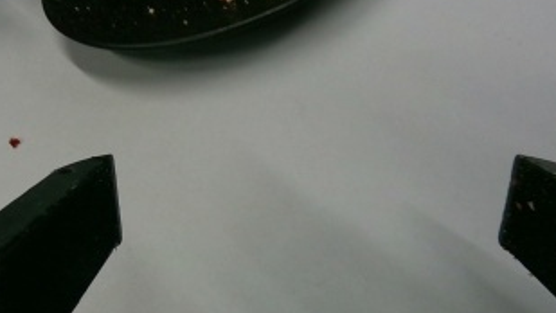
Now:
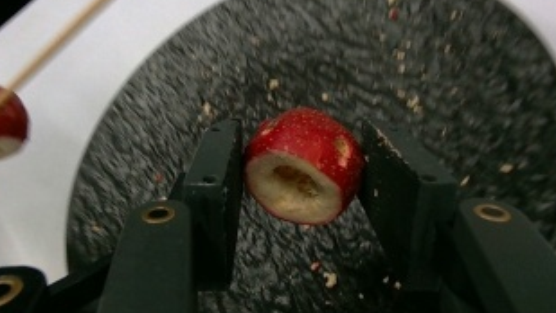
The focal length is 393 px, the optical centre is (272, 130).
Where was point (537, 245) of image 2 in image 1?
on the gripper
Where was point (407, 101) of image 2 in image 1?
out of view
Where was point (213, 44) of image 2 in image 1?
out of view
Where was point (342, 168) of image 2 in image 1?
moved
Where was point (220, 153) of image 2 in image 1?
on the gripper
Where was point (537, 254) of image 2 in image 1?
on the gripper
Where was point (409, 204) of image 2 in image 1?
on the gripper
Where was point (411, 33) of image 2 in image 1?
out of view
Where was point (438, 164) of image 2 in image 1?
on the gripper
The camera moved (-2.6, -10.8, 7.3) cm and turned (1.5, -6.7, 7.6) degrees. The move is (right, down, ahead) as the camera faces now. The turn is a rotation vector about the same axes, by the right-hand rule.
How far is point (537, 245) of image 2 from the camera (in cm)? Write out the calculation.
Match in image 1: it moves with the camera, so can't triangulate
Estimated depth ≈ 6.0 cm
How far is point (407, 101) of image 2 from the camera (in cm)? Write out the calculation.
Match in image 1: out of view, so can't triangulate
Estimated depth ≈ 15.8 cm
